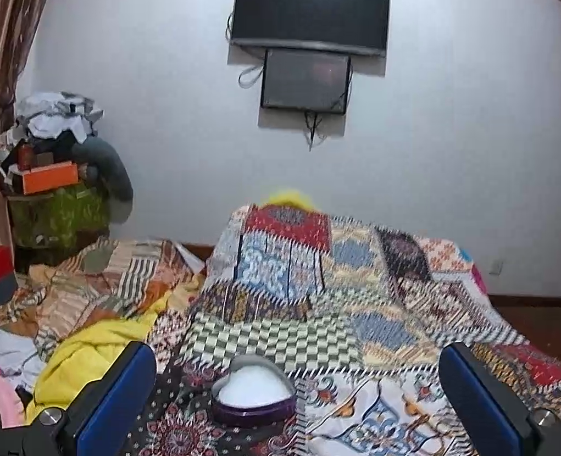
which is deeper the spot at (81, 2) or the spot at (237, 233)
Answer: The farther one is the spot at (81, 2).
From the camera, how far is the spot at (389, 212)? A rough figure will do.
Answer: About 1.7m.
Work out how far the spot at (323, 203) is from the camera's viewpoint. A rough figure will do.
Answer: That's 1.7m.
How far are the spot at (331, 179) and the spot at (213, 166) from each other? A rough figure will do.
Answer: About 0.6m apart.
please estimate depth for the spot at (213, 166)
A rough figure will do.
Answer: It's 1.7m away.
